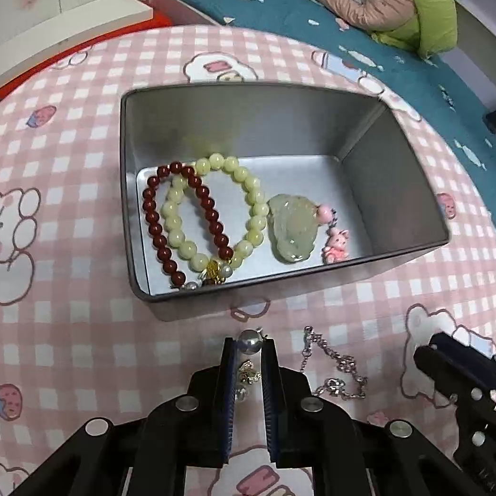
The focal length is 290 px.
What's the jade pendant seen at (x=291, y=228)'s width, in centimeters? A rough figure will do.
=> 3 cm
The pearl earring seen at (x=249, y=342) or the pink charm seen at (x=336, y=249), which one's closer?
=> the pearl earring
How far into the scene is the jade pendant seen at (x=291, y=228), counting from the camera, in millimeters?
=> 167 mm
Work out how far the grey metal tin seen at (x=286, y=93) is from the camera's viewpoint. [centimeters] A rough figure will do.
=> 13 cm
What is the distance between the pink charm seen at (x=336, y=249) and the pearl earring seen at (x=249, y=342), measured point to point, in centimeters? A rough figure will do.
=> 9 cm
